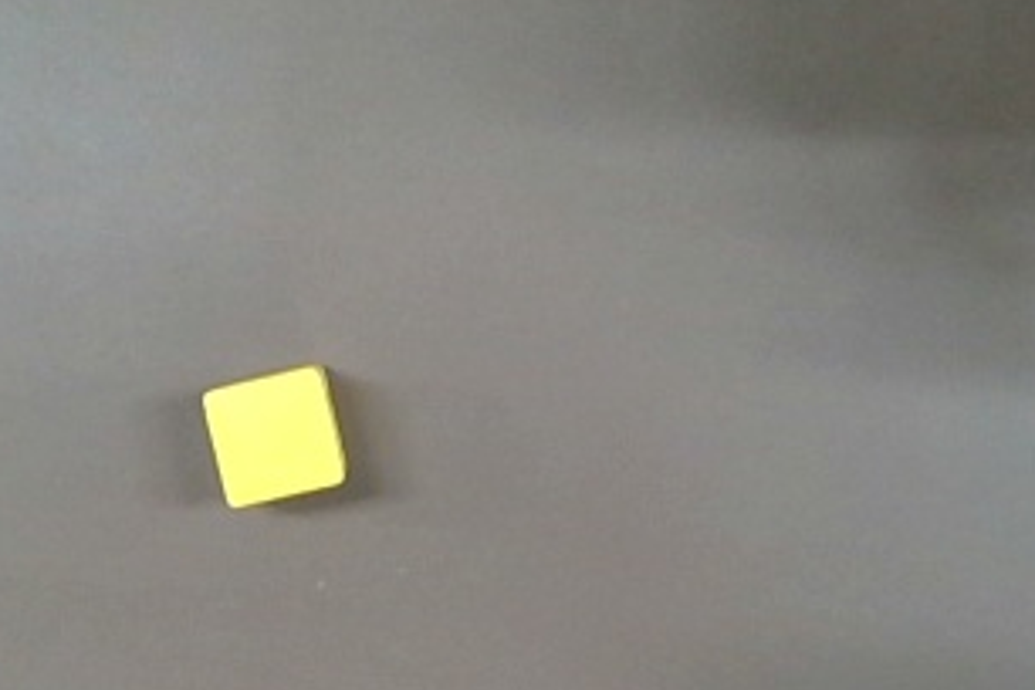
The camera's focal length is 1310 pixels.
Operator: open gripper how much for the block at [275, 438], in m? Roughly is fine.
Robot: About 0.05 m across.
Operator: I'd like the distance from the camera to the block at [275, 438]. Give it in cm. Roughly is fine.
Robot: It's roughly 54 cm from the lens.
